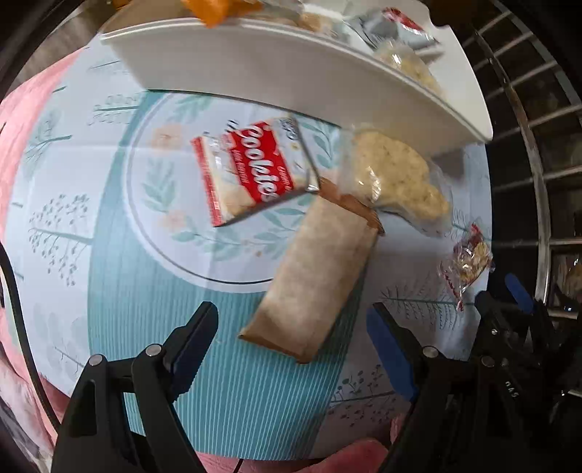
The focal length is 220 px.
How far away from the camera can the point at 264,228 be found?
16.2cm

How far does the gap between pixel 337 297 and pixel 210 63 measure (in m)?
0.195

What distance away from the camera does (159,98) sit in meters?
0.149

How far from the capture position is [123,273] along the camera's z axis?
5.66 inches

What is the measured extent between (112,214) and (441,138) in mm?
272

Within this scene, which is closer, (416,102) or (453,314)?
(416,102)

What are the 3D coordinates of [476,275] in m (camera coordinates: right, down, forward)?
(0.194, 0.030, 0.172)

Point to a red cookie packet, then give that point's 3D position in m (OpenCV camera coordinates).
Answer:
(251, 171), at (-0.026, -0.052, 0.148)

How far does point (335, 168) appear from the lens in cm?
17.2

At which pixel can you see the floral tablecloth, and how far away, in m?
[146, 255], 0.148 m

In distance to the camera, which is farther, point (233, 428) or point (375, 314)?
point (233, 428)

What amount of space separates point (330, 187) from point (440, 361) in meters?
0.138

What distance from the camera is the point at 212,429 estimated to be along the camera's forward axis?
0.150 metres

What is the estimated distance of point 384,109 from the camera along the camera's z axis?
12.9 cm

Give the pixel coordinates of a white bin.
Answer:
[255, 69]

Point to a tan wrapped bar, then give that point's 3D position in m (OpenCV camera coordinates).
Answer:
[317,277], at (0.019, 0.021, 0.152)

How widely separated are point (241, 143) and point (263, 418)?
0.751 ft

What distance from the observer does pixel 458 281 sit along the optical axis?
0.595ft

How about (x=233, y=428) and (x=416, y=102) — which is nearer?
(x=416, y=102)

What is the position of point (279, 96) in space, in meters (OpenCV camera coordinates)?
(-0.008, -0.119, 0.150)

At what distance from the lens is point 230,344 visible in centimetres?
15.6
